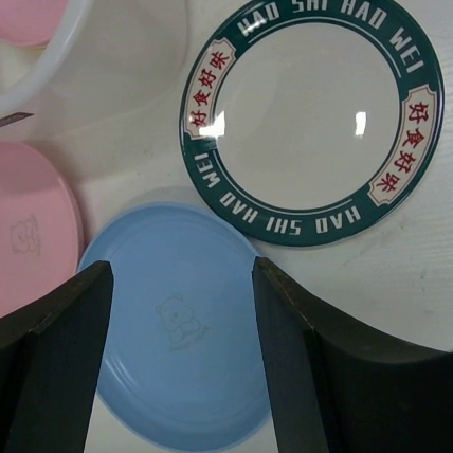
The real width of the green-rimmed plate at pixel (311, 110) is roughly 181 millimetres.
Out of the green-rimmed plate at pixel (311, 110) and the blue plate at pixel (179, 381), closest to the camera is the green-rimmed plate.
